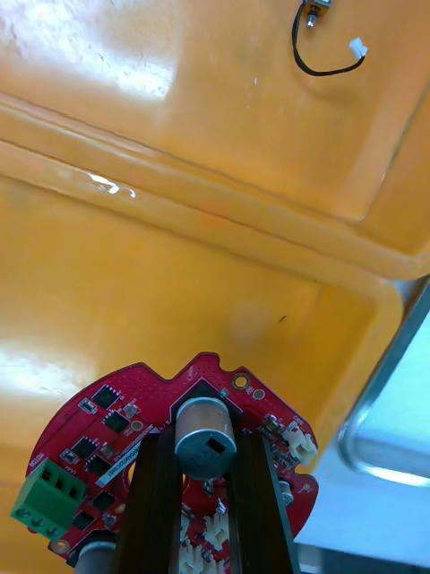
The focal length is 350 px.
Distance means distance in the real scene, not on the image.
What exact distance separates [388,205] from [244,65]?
0.130 m

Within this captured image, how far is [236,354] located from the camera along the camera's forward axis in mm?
278

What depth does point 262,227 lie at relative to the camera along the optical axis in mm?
182

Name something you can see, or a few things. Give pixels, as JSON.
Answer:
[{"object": "red circuit board", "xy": [99, 430]}]

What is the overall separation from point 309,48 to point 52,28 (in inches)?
6.04

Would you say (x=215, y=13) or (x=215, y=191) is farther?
(x=215, y=13)

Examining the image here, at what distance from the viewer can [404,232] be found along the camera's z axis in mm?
208

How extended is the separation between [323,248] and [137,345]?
0.515 ft

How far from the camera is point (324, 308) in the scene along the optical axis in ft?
0.839

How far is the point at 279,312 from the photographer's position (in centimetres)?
26.9

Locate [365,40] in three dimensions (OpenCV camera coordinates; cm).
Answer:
(9.8, -14.6, 21.4)

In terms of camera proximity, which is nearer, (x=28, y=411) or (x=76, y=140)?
(x=76, y=140)

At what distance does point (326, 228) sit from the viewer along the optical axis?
184 mm

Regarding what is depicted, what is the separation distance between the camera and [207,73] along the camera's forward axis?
0.215 m

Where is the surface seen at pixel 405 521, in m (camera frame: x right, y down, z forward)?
(0.202, 0.247, 0.353)

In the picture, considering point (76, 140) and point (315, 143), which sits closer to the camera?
point (76, 140)

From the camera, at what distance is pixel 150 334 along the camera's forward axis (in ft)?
0.877

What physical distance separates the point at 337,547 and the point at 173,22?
0.479 metres
